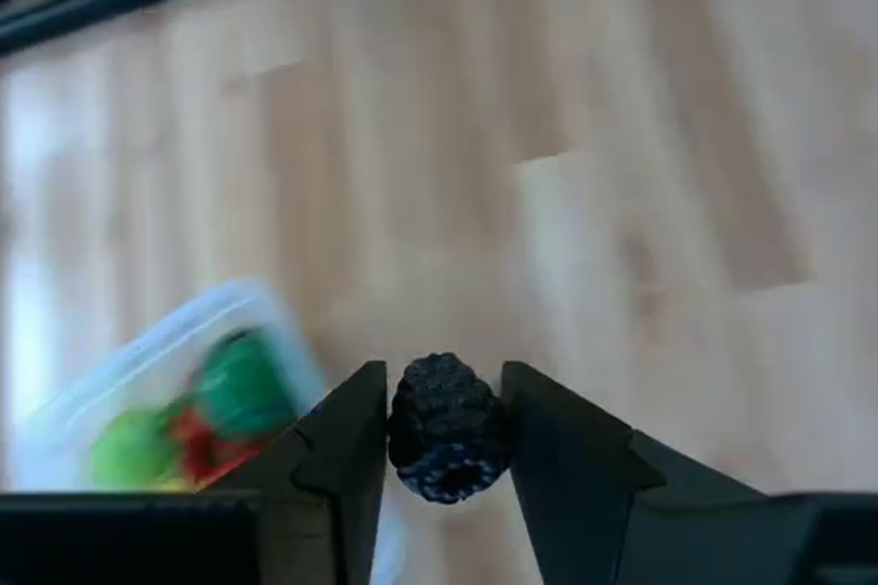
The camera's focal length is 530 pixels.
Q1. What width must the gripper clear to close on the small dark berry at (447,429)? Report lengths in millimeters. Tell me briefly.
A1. Close to 25 millimetres.

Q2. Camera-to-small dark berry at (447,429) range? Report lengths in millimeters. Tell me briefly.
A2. Estimated at 93 millimetres.

